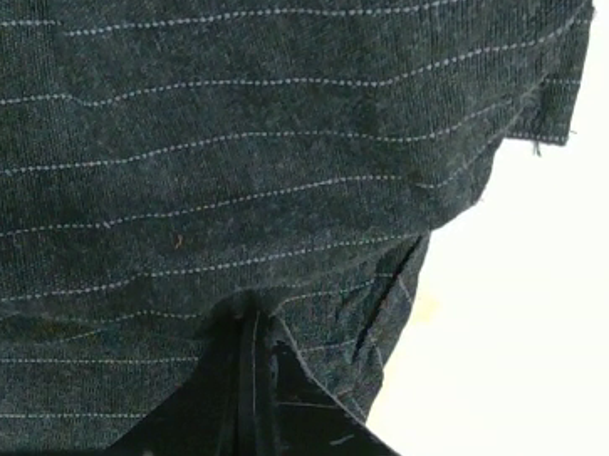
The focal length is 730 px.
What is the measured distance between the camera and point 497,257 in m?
0.160

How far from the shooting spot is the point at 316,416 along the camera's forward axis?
0.305 feet

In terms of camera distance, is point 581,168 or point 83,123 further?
point 581,168

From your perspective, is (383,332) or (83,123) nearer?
(83,123)

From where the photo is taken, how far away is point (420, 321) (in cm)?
15.9

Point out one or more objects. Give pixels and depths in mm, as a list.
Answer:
- fabric [34, 123]: 131 mm

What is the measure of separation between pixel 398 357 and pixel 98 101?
0.272 feet

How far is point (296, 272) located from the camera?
5.55 inches

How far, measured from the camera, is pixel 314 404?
0.097 m

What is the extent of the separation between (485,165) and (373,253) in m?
0.030

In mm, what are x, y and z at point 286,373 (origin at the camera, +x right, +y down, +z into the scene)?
(-3, 22, 110)

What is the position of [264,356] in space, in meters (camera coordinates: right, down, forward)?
(-0.007, 0.021, 0.120)

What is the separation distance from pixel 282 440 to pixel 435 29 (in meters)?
0.079

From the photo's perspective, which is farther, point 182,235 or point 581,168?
point 581,168

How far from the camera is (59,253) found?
0.136 metres

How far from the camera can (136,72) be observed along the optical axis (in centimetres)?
13.2

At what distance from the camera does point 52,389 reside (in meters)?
0.147

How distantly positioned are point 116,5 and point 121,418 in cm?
8.3
